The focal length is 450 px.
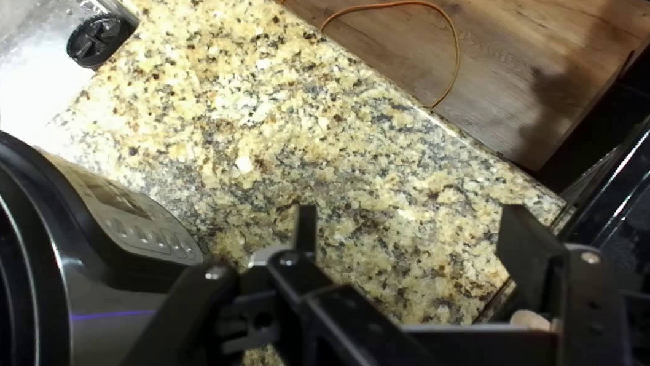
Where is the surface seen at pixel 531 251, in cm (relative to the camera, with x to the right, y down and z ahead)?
(6.5, 2.1, 14.1)

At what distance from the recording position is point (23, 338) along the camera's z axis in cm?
16.4

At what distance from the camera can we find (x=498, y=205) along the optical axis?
0.33m

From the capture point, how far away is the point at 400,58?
133.7 cm

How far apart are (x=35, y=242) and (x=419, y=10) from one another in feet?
4.50

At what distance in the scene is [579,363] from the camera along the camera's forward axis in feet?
0.25

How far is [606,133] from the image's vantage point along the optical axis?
2.069 ft

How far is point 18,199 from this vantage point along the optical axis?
0.19 metres

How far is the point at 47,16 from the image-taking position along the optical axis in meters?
0.68

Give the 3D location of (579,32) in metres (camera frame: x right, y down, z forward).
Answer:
(0.712, -0.419, 1.256)

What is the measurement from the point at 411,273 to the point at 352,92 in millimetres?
154

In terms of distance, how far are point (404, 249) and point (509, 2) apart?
1.25 meters

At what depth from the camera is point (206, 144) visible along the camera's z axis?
0.39 metres

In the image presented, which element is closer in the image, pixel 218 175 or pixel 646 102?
pixel 218 175

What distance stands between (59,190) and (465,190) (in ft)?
0.85

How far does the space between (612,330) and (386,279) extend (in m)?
0.24

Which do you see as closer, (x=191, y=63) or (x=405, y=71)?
(x=191, y=63)

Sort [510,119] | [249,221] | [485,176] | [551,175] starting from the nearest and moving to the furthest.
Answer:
[485,176] → [249,221] → [551,175] → [510,119]

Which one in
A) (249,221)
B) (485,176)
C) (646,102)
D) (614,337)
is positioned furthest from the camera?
(646,102)

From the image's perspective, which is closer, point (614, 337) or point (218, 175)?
point (614, 337)

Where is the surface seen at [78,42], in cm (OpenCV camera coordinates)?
(-33.6, -19.2, 62.1)

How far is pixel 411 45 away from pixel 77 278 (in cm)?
128.9

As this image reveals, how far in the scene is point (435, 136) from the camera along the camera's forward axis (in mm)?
351
